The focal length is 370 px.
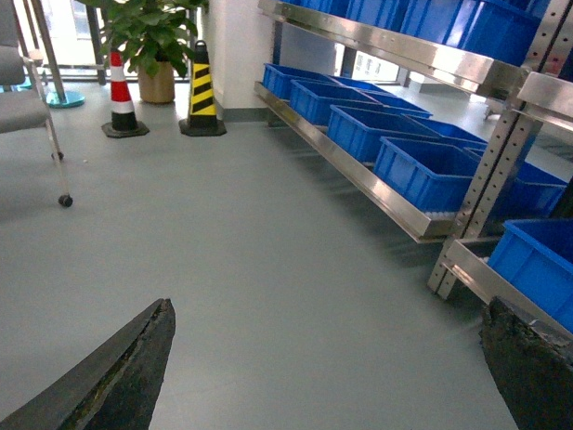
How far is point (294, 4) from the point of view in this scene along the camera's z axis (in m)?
2.194

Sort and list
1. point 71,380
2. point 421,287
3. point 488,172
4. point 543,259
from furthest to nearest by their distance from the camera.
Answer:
point 421,287 → point 488,172 → point 543,259 → point 71,380

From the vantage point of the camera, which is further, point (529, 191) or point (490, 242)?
point (529, 191)

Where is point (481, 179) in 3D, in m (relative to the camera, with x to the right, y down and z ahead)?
(0.677, -0.123, 1.282)

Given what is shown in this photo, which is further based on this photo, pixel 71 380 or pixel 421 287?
pixel 421 287

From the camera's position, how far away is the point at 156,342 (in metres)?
0.087

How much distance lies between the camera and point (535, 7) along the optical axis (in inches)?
50.86

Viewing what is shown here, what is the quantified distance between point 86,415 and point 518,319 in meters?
0.092

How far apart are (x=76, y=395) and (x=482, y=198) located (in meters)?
1.429

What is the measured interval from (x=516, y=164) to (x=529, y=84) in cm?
29.9

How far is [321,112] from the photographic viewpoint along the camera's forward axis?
2106 millimetres

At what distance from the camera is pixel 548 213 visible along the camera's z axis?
1776 mm

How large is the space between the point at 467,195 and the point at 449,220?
115 millimetres

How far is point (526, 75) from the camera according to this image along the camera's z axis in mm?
1049

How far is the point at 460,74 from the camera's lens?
114.0 centimetres

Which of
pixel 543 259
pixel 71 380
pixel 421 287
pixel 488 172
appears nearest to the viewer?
pixel 71 380

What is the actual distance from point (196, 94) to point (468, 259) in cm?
220.9

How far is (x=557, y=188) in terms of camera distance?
5.484 ft

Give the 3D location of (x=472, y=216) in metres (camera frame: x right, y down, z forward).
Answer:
(0.675, 0.007, 1.342)

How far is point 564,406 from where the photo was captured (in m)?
0.071

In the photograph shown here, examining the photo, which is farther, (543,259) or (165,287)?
(165,287)

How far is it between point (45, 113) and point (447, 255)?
1.804 metres

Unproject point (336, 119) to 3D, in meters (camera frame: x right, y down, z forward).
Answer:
(0.258, -0.495, 1.926)
